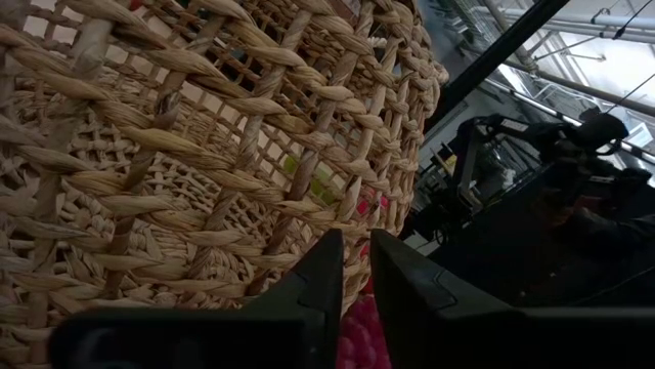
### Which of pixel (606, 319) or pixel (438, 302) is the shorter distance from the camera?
pixel (606, 319)

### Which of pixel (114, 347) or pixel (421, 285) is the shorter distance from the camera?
pixel (114, 347)

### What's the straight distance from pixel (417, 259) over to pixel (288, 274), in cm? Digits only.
3.1

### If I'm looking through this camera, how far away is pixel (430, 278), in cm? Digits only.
7.1

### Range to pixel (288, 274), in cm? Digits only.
7.2

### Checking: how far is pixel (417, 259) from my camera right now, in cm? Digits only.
8.0

